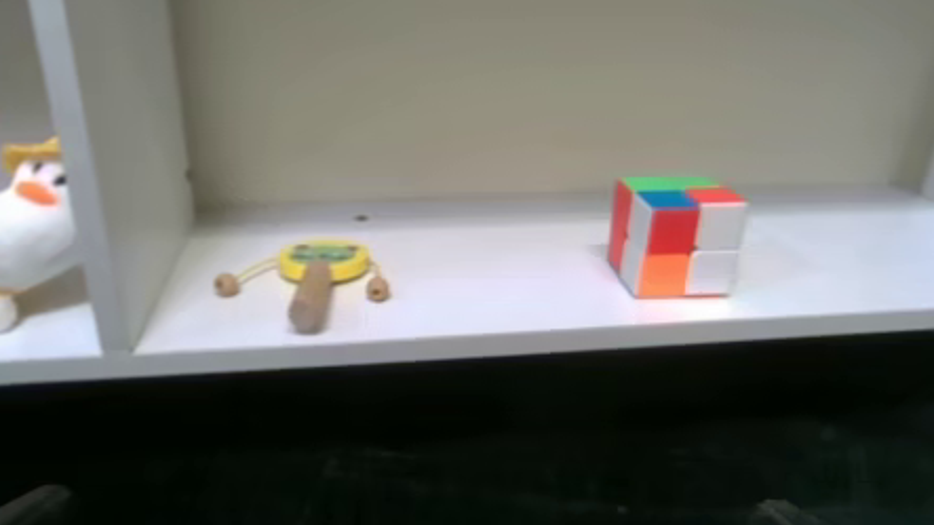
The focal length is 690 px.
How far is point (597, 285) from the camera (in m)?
0.372
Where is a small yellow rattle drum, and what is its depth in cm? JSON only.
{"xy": [319, 264], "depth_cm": 36.6}
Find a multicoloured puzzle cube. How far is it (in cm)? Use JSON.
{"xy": [679, 216], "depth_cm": 34.0}
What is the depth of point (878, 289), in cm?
37.2
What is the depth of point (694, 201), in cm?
34.5
